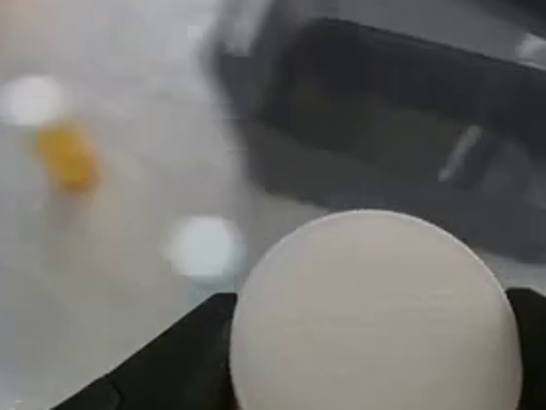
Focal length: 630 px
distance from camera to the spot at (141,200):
33 centimeters
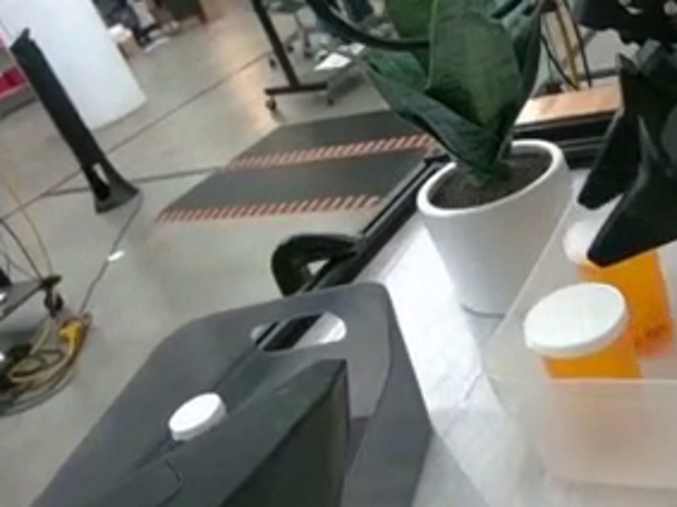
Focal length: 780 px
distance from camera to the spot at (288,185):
355 centimeters
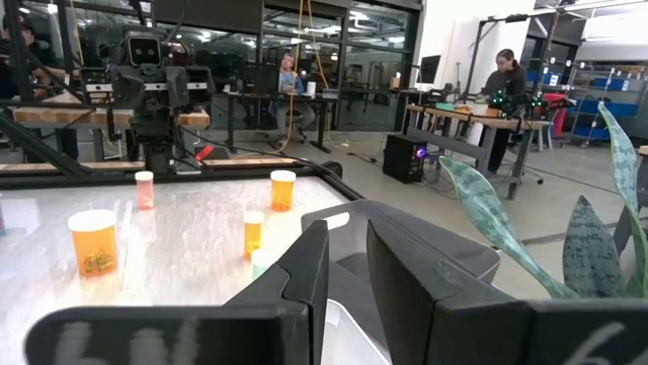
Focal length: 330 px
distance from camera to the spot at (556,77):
524 centimeters
